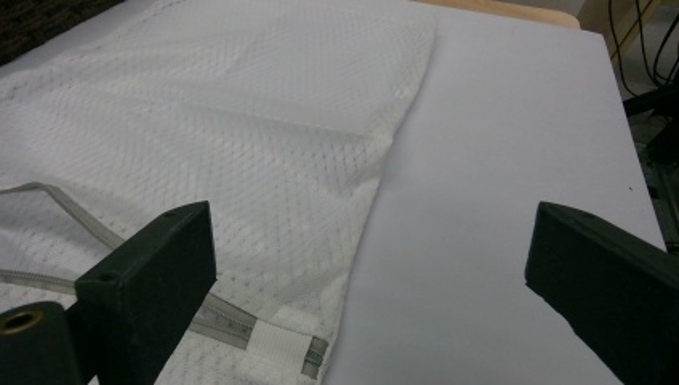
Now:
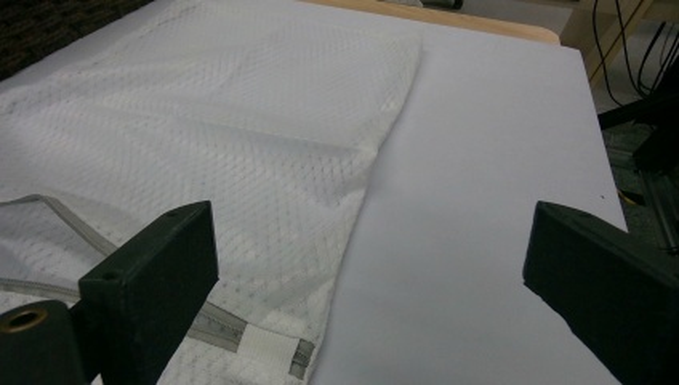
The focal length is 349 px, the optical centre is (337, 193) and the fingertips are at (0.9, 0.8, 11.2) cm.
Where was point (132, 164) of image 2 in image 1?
[136, 152]
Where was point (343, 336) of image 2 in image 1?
[358, 333]
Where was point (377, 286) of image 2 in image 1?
[392, 281]
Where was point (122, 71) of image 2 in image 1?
[125, 55]
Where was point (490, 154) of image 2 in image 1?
[508, 144]
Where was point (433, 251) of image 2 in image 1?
[449, 244]
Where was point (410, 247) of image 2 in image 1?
[427, 240]
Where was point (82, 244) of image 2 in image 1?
[84, 234]
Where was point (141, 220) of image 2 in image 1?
[146, 210]
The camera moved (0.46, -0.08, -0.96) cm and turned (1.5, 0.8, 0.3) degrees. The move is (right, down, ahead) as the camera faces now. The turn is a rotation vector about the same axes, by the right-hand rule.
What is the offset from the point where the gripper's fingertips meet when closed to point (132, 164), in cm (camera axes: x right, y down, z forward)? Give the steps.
Same point in image 1: (136, 152)
Lens distortion: small
Without the rotation = (136, 152) rotated by (-1.5, -0.8, -0.3) degrees = (130, 162)
Shift in x = 130 - 132 = -2 px, too small to triangulate
Estimated depth ≈ 21.8 cm
Right of the camera ≈ -13.0 cm
Down from the camera ≈ -1.8 cm
From the fingertips = (right, down, depth) - fingertips = (-13.0, -1.8, 21.8) - (0.9, 0.8, 11.2) = (-13.9, -2.6, 10.6) cm
Is that point where the fingertips would close? no
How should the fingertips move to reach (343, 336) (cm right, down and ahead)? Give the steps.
Same point in image 1: (358, 333)
Lens distortion: small
Without the rotation = (358, 333) rotated by (-1.5, -0.8, -0.3) degrees = (354, 344)
Shift in x = 354 - 343 = 11 px
Pixels from centre = 354 - 337 = 17 px
Depth = (focal length × move right - pixels from centre × move ahead) / shift = (349 × 0.46 - 17 × (-0.96)) / 11 = (160.54 - (-16.32)) / 11 = 176.86 / 11 = 16.1 cm
Right of the camera = (x - centre x) × depth / focal length = (343 - 337) × 16.1 / 349 = 0.3 cm
Down from the camera = (y - centre y) × depth / focal length = (336 - 193) × 16.1 / 349 = 6.6 cm
From the fingertips = (right, down, depth) - fingertips = (0.3, 6.6, 16.1) - (0.9, 0.8, 11.2) = (-0.6, 5.8, 4.9) cm
Is that point where the fingertips would close? no
